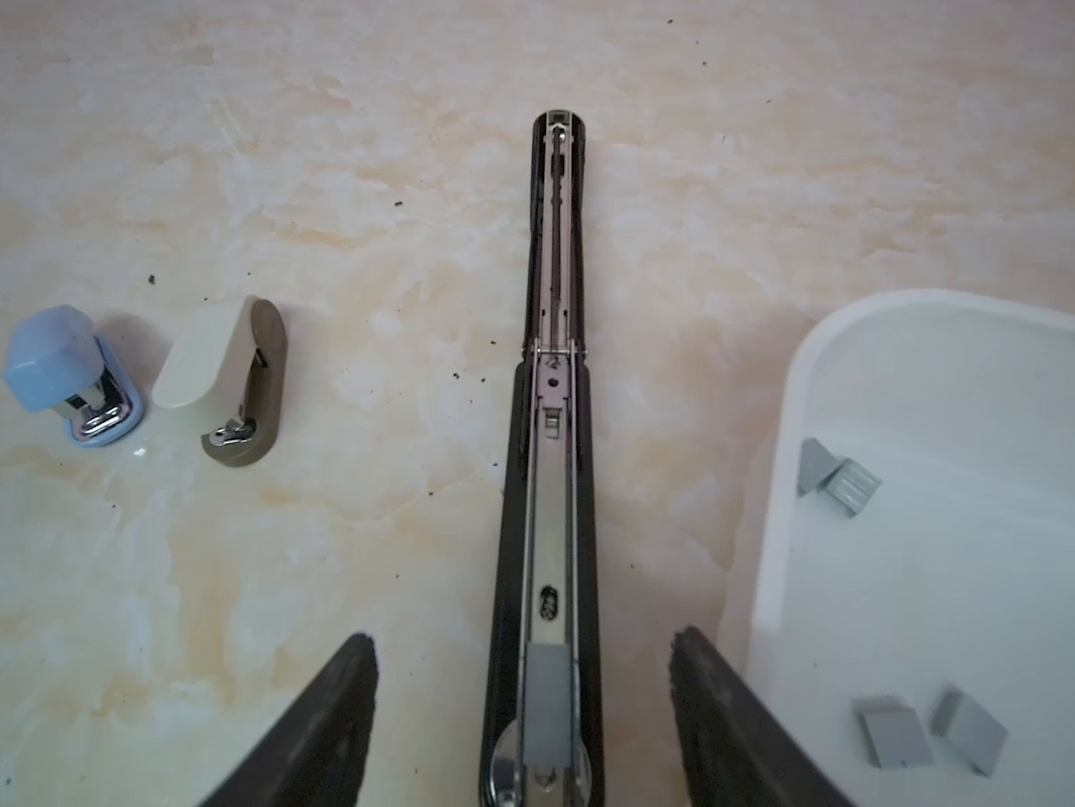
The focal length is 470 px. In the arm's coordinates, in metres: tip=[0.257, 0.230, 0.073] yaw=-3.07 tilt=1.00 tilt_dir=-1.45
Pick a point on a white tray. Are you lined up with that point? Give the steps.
White tray: pixel (1003, 576)
Going straight down, the gripper lands at: (524, 663)
Gap right in the image ≈ 0.160 m
Gap up in the image ≈ 0.024 m
Image right, in the arm's axes = (cos(yaw), sin(yaw)) = (cos(-3.07), sin(-3.07)) = (-0.997, -0.072)
Image up, in the arm's axes = (-sin(yaw), cos(yaw)) = (0.072, -0.997)
Move = gap right × image right + gap up × image up = 0.160 × (-0.997, -0.072) + 0.024 × (0.072, -0.997) = (-0.158, -0.035) m
Goal = tip + move = (0.257, 0.230) + (-0.158, -0.035) = (0.099, 0.195) m
Distance to move = √((-0.158)² + (-0.035)²) = 0.162 m
Lined up (within 0.02 m)? 0.162 ≥ 0.02, so no
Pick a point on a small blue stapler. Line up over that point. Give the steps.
Small blue stapler: pixel (64, 375)
Going straight down, the gripper lands at: (524, 663)
Gap right in the image ≈ -0.172 m
Gap up in the image ≈ 0.090 m
Image right, in the arm's axes = (cos(yaw), sin(yaw)) = (cos(-3.07), sin(-3.07)) = (-0.997, -0.072)
Image up, in the arm's axes = (-sin(yaw), cos(yaw)) = (0.072, -0.997)
Move = gap right × image right + gap up × image up = -0.172 × (-0.997, -0.072) + 0.090 × (0.072, -0.997) = (0.178, -0.077) m
Goal = tip + move = (0.257, 0.230) + (0.178, -0.077) = (0.435, 0.153) m
Distance to move = √(0.178² + (-0.077)²) = 0.194 m
Lined up to begin with (within 0.02 m)? 0.194 ≥ 0.02, so no
